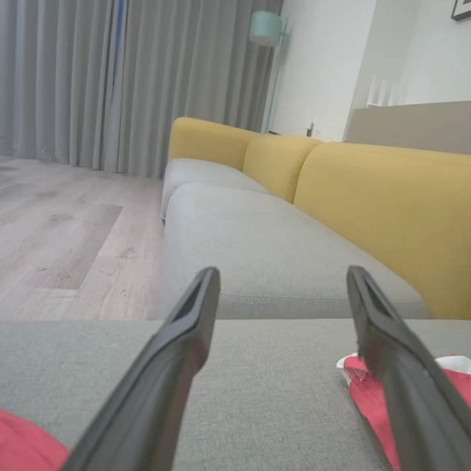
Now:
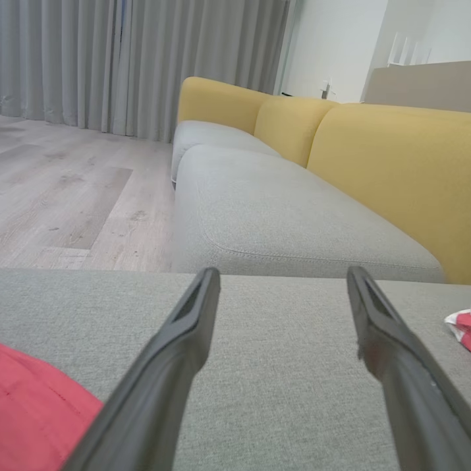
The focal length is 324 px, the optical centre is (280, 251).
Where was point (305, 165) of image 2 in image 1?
[292, 201]
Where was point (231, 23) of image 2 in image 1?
[220, 67]
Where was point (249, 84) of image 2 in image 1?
[238, 123]
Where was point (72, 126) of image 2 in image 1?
[63, 164]
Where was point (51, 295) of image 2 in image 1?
[36, 350]
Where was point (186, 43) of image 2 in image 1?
[177, 86]
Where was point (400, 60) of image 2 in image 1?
[379, 102]
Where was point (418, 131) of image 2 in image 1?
[396, 170]
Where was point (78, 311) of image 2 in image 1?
[61, 366]
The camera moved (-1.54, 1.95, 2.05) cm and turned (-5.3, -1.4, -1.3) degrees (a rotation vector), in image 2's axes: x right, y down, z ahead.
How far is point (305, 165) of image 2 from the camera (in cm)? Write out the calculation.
Match in image 1: (292, 201)
Lens distortion: small
Corrected for the turn = (292, 201) rotated by (5.3, 1.4, 1.3) degrees = (302, 170)
Shift in y = 170 − 165 = 5 px, too small to triangulate
Depth by eye ≈ 165.5 cm
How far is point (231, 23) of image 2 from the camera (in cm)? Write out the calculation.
Match in image 1: (220, 67)
Lens distortion: too large to triangulate
Depth by eye ≈ 297.1 cm
